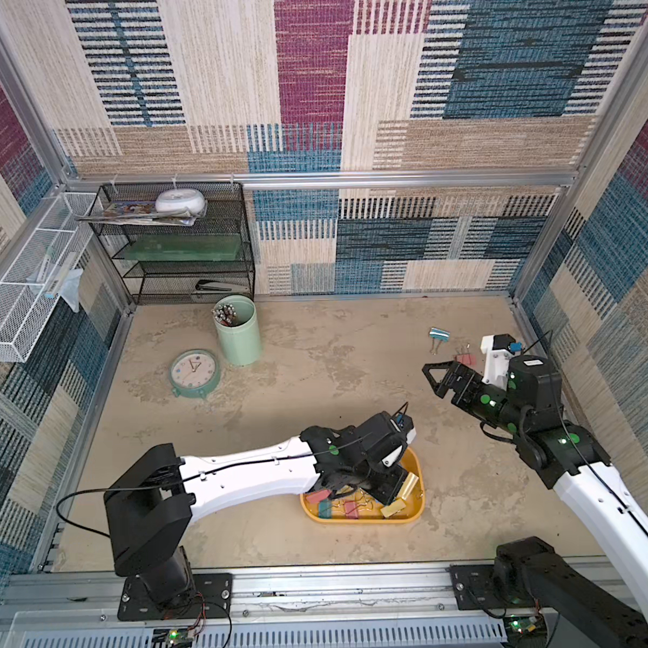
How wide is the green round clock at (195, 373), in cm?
12.9
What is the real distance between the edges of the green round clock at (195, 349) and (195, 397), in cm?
13.0
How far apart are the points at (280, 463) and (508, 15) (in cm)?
85.6
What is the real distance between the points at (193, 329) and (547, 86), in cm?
100.1
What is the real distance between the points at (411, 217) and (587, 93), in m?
0.42
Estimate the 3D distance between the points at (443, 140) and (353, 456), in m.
0.72
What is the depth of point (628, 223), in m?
0.84
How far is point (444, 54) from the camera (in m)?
0.77
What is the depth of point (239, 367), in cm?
107.0
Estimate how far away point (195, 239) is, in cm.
108.8
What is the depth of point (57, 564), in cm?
79.5
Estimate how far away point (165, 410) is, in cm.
102.1
